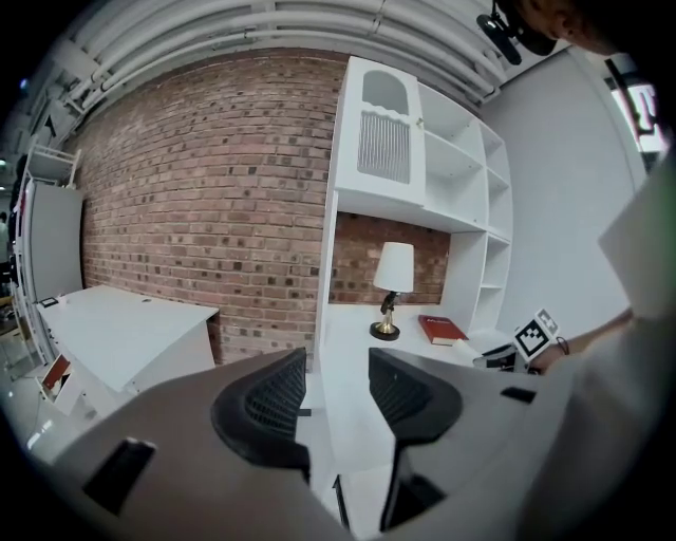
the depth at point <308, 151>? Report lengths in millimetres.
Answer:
Estimated at 684 millimetres.
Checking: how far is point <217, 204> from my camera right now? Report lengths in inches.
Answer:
25 inches.
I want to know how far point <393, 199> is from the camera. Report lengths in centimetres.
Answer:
It's about 46 centimetres away.
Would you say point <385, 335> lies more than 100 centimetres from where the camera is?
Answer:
Nope
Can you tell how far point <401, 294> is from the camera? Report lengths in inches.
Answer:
Depth: 35 inches.
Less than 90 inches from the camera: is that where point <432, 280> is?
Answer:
Yep
